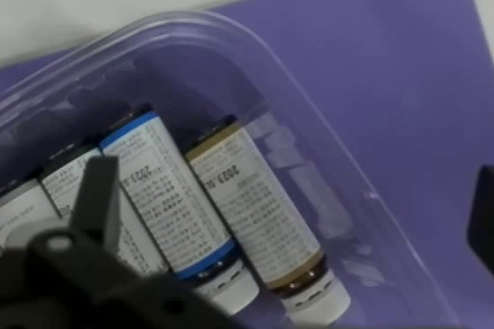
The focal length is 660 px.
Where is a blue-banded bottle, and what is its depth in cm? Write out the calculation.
Position in the image: (167, 192)
Opposite edges: (124, 124), (237, 312)
Size in pixels = √((237 - 124)² + (312 - 124)²) = 219 px
Real size ≈ 7.5 cm
Depth = focal length · real size / size in pixels = 660 · 7.5 / 219 = 22.6 cm
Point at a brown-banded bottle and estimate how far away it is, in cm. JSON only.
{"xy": [258, 206], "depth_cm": 22.6}
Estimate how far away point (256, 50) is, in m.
0.25
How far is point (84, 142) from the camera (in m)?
0.23
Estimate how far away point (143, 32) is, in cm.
25.4
